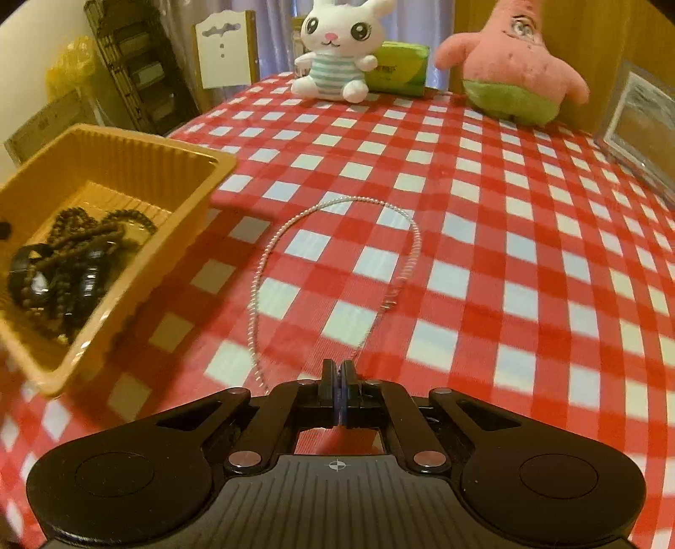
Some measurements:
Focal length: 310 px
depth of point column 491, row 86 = 0.331 m
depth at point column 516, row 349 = 0.172 m
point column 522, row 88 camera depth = 0.305 m
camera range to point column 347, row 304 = 0.205 m
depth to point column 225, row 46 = 1.044 m
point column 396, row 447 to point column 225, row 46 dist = 1.598 m
